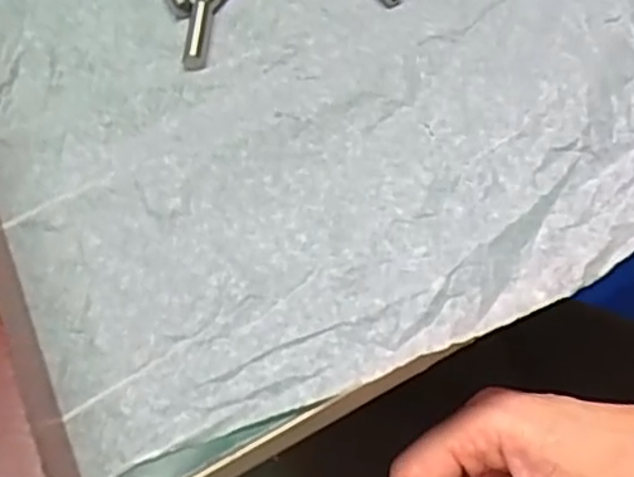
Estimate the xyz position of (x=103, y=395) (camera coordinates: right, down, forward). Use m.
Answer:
(-0.060, 0.044, 0.207)

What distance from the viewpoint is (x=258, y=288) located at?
222mm

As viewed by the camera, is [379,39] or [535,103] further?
[379,39]

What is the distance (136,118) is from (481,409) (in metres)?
0.153

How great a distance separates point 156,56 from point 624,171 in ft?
0.546

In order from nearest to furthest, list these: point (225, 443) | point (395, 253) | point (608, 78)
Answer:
point (225, 443), point (395, 253), point (608, 78)

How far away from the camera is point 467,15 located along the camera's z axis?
10.97 inches

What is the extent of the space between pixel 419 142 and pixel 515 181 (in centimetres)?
3.4

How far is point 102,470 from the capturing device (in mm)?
197

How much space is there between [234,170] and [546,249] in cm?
10.2

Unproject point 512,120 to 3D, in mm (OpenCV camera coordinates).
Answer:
(66, -40, 249)

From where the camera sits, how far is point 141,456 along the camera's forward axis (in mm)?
199

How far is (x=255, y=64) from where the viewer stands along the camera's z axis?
0.878 ft

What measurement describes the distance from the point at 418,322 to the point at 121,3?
16.6 centimetres

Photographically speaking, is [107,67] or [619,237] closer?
[619,237]

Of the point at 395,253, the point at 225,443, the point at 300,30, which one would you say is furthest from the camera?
the point at 300,30

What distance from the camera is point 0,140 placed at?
0.826ft

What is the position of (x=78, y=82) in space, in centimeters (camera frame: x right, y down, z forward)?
(-8.5, -5.6, 26.5)

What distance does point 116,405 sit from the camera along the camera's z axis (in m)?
0.205

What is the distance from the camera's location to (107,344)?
21.4cm

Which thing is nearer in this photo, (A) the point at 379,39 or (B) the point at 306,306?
(B) the point at 306,306

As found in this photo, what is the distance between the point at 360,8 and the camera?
11.14 inches

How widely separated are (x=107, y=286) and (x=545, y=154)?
5.67 inches
